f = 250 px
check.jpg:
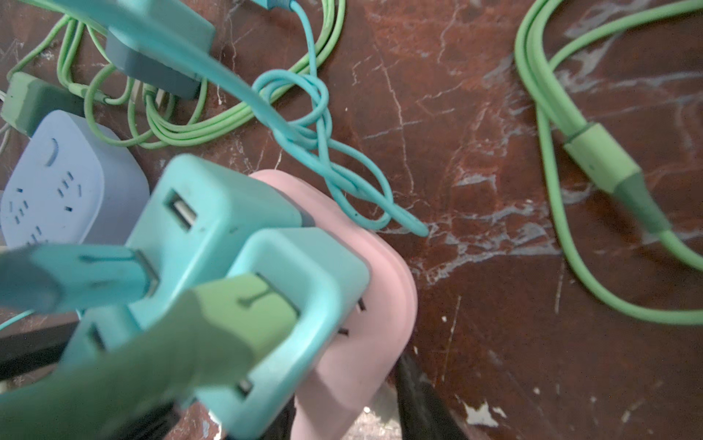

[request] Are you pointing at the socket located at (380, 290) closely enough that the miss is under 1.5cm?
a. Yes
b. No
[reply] b
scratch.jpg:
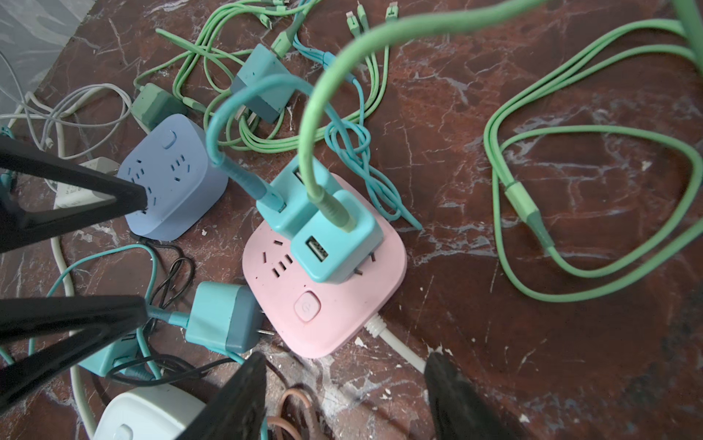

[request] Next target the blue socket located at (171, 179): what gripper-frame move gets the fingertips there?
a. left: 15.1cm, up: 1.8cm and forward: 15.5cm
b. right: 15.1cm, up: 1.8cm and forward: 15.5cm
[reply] a
